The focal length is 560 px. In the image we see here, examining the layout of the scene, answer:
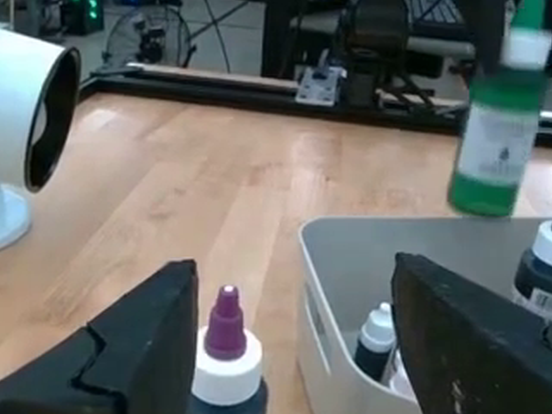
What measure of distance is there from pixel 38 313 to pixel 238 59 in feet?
8.438

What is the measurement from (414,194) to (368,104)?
0.217 metres

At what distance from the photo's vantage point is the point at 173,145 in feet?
2.023

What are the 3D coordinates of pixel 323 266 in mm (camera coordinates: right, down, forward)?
(28, 35, 340)

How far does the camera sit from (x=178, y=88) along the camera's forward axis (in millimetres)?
761

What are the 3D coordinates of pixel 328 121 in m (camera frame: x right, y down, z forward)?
(0.068, -0.113, 0.738)

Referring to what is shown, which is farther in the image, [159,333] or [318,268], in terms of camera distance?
[318,268]

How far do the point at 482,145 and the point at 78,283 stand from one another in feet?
0.892

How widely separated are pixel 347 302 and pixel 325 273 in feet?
0.091

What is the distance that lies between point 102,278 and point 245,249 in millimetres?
112

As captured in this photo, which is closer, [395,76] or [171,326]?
[171,326]

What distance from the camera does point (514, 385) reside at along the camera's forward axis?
0.070 metres

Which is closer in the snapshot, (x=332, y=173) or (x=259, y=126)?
(x=332, y=173)

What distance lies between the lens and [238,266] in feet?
1.380

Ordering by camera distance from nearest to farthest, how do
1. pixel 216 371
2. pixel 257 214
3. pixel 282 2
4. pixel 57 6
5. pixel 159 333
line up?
1. pixel 159 333
2. pixel 216 371
3. pixel 257 214
4. pixel 282 2
5. pixel 57 6

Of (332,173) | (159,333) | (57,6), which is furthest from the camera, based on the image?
(57,6)

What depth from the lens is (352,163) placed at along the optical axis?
61.7 cm

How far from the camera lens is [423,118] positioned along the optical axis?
728 mm

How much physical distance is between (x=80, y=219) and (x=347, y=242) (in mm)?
237

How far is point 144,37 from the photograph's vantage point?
2.822 m

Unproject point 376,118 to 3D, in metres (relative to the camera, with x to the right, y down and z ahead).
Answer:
(0.130, -0.117, 0.734)

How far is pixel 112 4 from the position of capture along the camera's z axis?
3.622 m

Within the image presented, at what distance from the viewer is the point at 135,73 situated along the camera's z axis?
80.8 centimetres
